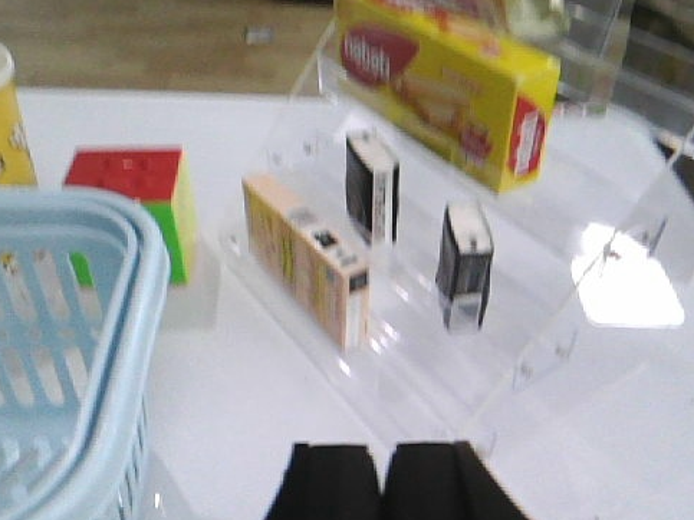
Give your best guess for how wide the yellow nabati box is. Use millimetres. Just the number.
Answer:
88
what is distance of the yellow nabati box to the camera
Use millimetres. Just the number.
Answer:
452
